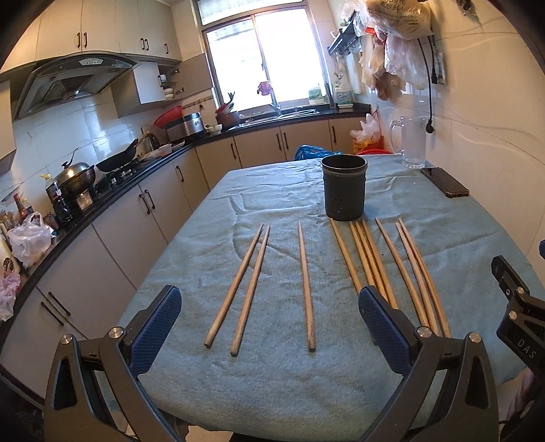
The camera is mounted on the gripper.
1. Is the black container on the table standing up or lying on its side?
standing upright
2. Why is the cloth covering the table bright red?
The cloth covering the table isn't red; it is a greyish blue.
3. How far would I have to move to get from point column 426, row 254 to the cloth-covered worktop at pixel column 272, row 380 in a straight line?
10.4 inches
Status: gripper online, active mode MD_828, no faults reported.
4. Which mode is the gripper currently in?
MD_828
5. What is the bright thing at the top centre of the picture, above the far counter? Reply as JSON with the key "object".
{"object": "window"}
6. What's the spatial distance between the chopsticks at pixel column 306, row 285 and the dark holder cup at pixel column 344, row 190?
6.6 inches
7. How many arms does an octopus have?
eight arms
